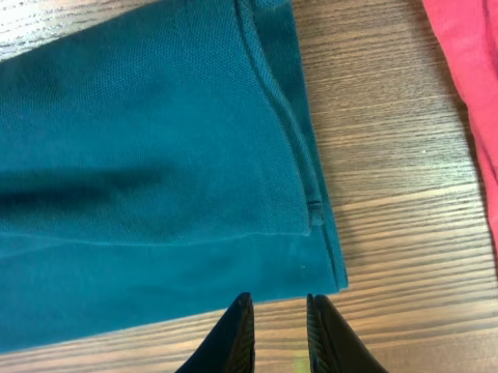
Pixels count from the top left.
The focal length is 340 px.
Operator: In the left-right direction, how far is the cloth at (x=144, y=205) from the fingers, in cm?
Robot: About 7.4 centimeters left.
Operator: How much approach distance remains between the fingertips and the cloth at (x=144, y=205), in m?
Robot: Close to 0.080 meters.
